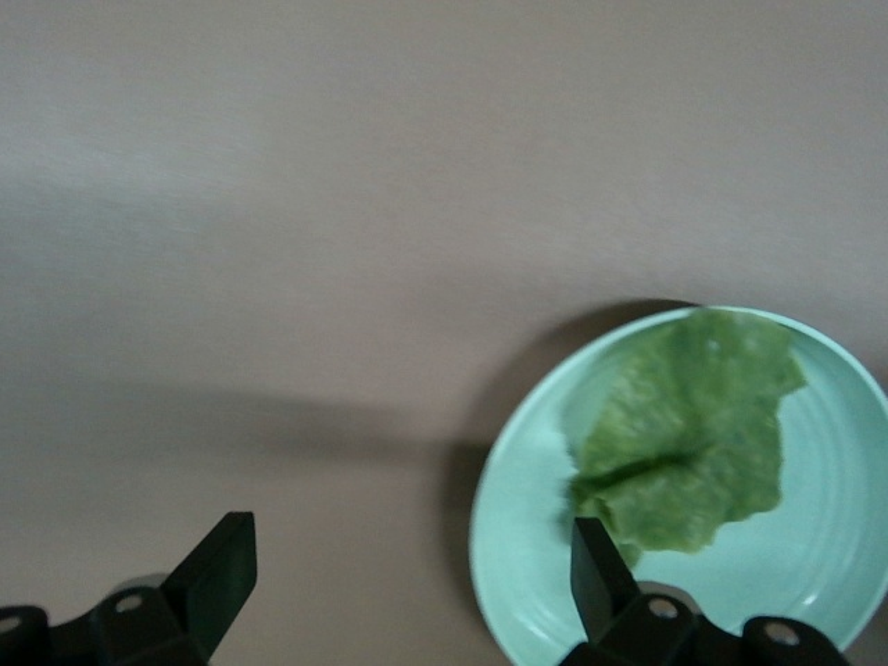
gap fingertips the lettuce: 5.2 in
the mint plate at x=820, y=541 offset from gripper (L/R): right by 7.4 in
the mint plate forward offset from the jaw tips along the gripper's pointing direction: 3.4 in
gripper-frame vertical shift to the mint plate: down by 1.7 in
